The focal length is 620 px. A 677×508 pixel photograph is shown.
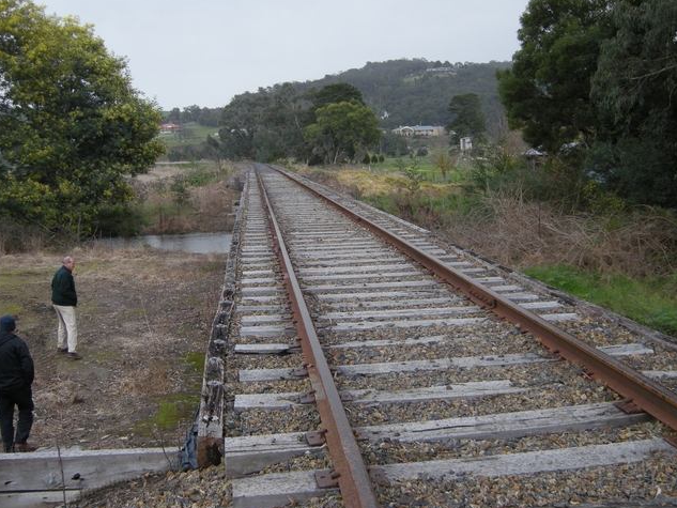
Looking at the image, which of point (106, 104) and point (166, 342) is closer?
point (166, 342)

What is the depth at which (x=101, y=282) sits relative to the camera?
12.4m

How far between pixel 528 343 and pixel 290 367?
1.94 m

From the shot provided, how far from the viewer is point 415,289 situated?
7061mm

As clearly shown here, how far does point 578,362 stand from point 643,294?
4.14 meters

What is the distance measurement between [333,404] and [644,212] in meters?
10.2

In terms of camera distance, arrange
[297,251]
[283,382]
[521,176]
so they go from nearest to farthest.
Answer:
[283,382], [297,251], [521,176]

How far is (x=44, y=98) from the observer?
60.6ft

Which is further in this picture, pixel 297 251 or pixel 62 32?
pixel 62 32

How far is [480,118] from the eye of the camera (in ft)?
219

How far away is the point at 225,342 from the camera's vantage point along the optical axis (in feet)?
16.7

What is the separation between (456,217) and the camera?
14.0m

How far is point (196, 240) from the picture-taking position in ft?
78.7

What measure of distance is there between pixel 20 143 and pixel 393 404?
1783 cm

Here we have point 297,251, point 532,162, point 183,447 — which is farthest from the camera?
point 532,162

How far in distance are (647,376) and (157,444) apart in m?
3.63

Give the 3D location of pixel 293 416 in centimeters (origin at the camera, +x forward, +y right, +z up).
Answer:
(385, -28, -100)

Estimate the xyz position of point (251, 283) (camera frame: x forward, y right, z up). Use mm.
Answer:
(7523, -1042, -360)

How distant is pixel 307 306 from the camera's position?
6331 mm

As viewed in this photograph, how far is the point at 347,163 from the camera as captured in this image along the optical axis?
5473 cm

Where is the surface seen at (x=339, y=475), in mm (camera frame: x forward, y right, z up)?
(3054, 6, -1083)

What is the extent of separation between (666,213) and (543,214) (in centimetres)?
211

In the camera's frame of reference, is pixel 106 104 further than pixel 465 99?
No
